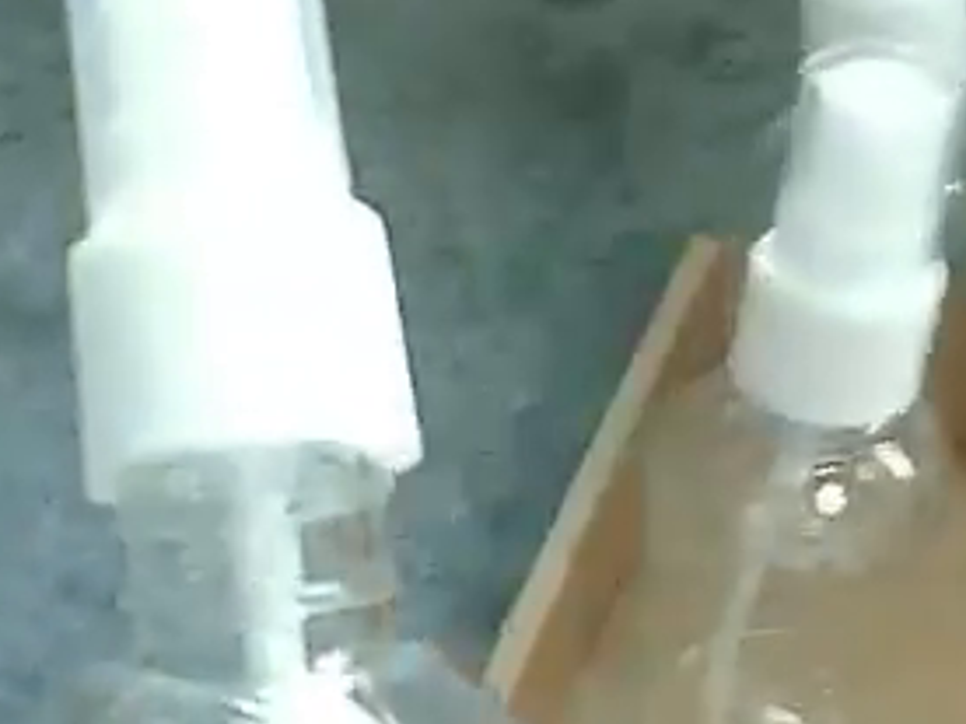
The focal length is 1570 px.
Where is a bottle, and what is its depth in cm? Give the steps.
Pixel: (792, 470)
Edges: (694, 385), (944, 486)
Span in pixels = √((944 - 694)² + (486 - 385)²) = 270 px
Actual span ≈ 3.7 cm
Distance from the camera = focal length · actual span / span in pixels = 1570 · 3.7 / 270 = 21.5 cm
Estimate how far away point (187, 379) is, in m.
0.104
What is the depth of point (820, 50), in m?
0.222
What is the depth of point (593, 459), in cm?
27.9
